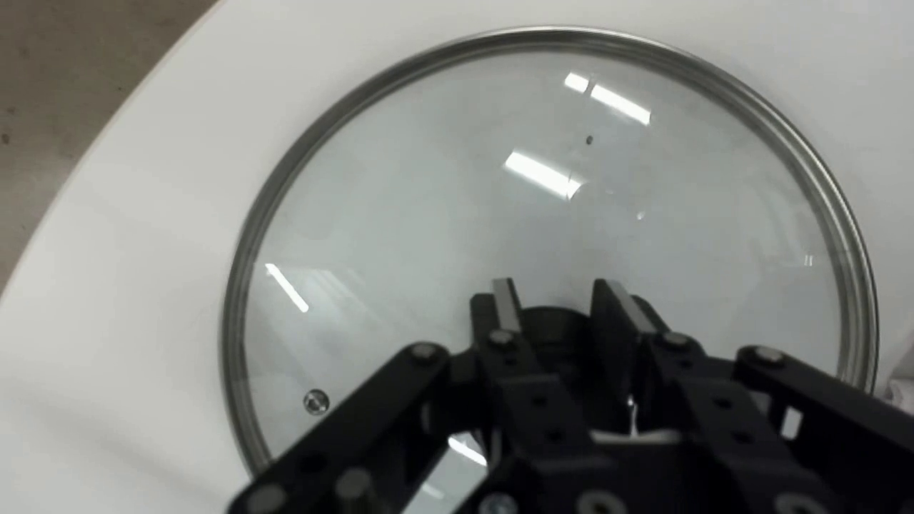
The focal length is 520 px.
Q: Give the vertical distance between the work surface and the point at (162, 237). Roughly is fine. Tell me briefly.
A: Its height is 0in.
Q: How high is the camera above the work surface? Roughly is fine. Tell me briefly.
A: It's 8in up.
